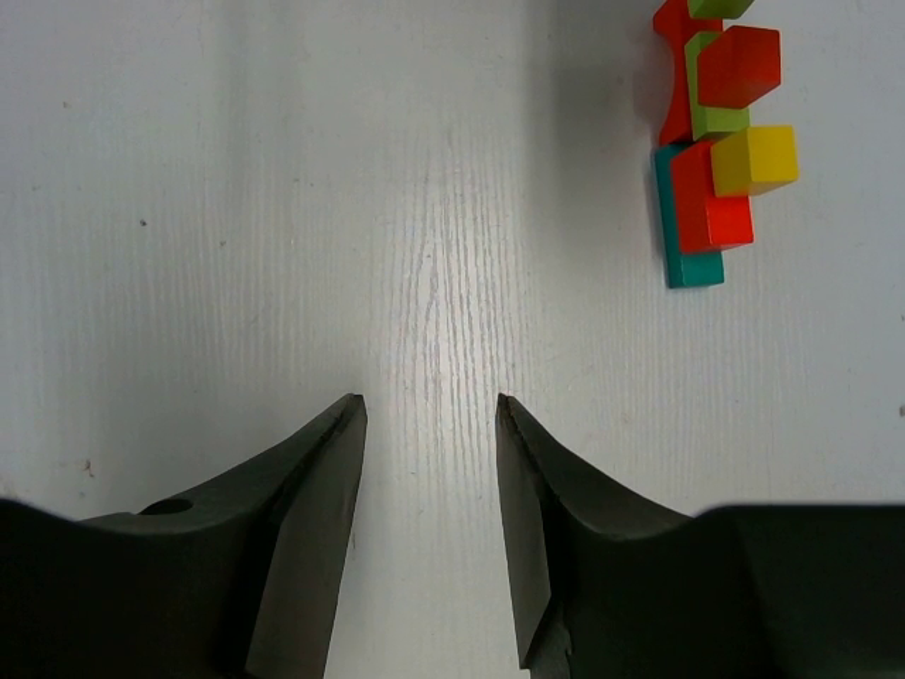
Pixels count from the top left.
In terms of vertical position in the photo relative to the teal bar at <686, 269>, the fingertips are further down.
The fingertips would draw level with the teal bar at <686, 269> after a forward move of 13.1 cm.
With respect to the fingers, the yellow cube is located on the right.
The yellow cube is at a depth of 23.9 cm.
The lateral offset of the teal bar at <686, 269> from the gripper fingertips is 12.6 cm right.
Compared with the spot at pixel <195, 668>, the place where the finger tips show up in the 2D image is higher.
